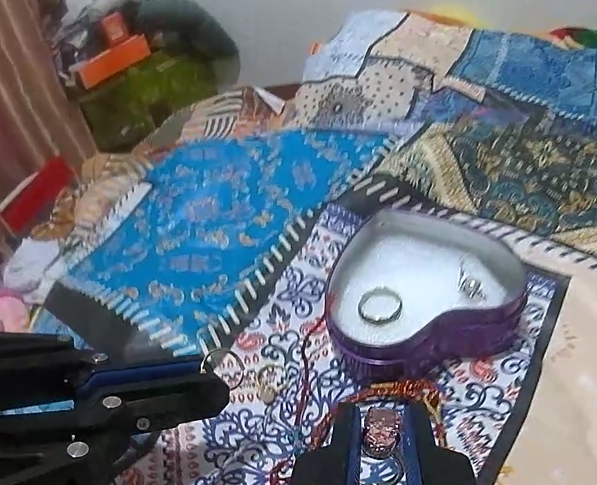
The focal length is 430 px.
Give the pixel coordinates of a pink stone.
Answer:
(383, 433)

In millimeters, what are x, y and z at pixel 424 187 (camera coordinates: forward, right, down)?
(291, 87, -40)

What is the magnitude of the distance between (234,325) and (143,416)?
0.126 meters

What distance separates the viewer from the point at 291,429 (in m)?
0.182

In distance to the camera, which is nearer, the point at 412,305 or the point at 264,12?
the point at 412,305

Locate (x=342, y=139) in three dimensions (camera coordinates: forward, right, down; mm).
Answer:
(383, 38, -94)

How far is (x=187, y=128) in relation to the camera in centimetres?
115.0

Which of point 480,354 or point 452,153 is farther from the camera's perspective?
point 452,153

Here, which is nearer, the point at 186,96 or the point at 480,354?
the point at 480,354

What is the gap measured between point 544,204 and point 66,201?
98.8cm

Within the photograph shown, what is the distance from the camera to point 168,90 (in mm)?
1566

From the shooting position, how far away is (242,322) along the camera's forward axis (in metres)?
0.253

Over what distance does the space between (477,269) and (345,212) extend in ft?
0.349

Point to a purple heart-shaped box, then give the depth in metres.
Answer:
(443,340), 0.181 metres

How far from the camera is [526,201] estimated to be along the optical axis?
275 millimetres

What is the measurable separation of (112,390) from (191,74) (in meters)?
1.747

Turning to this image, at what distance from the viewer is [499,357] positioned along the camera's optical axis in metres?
0.185

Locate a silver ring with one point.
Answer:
(379, 305)

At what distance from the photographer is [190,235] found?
0.324 m

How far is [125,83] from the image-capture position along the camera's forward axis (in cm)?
145.6
